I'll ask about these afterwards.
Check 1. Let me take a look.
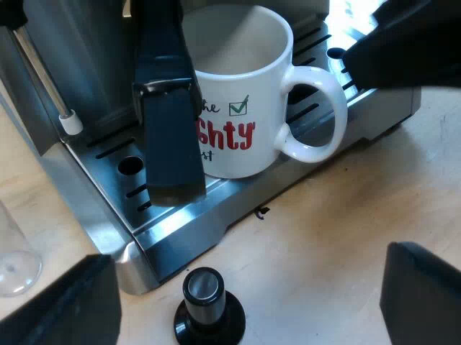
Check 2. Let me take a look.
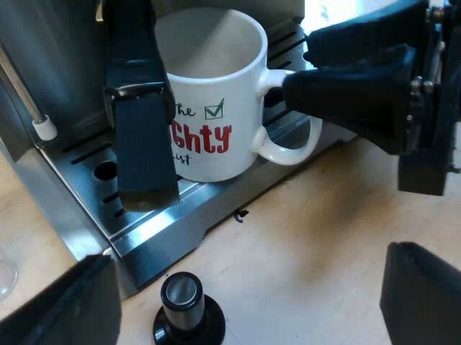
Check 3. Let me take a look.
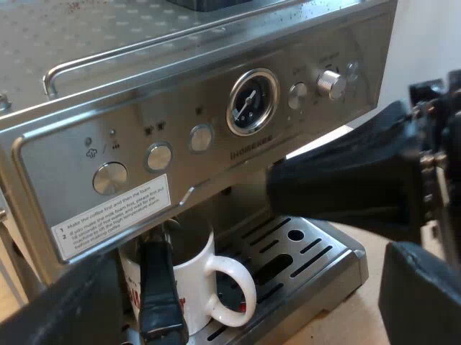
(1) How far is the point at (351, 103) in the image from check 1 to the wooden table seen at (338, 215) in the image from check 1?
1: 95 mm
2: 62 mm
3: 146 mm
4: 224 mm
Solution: 1
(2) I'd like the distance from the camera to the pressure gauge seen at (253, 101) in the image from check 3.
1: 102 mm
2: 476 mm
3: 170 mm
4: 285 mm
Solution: 4
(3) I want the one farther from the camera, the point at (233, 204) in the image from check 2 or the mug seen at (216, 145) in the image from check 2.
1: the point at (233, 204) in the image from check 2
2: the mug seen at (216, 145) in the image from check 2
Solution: 1
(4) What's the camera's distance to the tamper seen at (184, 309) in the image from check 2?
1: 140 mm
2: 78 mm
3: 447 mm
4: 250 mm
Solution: 4
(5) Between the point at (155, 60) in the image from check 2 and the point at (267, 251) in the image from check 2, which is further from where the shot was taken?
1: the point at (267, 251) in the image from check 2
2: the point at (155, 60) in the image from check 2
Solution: 1
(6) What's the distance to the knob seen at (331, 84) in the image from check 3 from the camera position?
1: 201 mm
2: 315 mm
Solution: 2
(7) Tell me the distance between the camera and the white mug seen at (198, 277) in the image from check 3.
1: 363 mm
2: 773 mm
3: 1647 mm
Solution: 1
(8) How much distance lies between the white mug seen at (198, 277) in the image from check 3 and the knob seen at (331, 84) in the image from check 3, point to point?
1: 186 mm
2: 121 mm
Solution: 1
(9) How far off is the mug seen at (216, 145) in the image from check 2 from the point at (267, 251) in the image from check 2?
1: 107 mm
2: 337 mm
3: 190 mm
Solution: 1
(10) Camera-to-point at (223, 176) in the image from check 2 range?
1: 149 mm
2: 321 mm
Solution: 2
